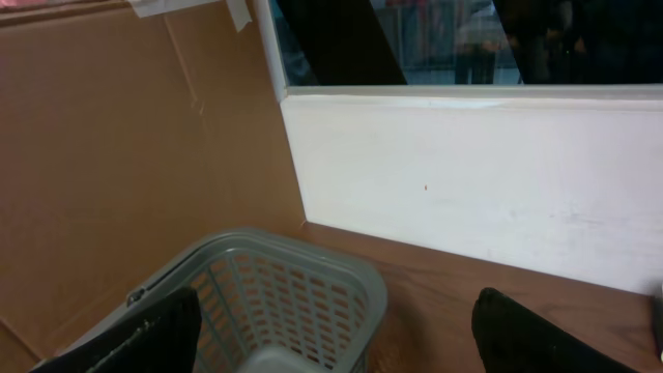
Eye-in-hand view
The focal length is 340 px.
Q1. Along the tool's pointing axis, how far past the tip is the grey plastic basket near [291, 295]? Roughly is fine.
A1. 305 mm

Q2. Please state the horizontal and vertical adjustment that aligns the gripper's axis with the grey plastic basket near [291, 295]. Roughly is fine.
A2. left 63 mm; down 291 mm

